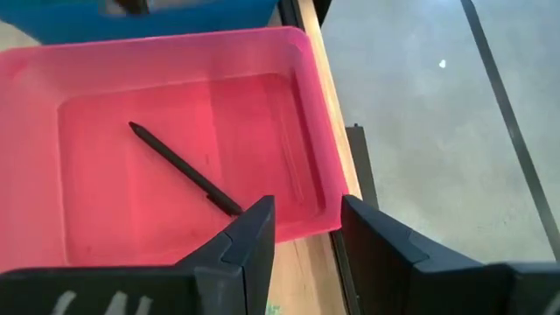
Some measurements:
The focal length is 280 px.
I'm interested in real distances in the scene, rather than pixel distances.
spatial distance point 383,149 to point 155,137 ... 117 centimeters
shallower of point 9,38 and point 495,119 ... Point 9,38
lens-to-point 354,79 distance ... 136 centimeters
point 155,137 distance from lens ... 28 centimeters
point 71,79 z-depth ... 26 centimeters
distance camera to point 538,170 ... 139 centimeters
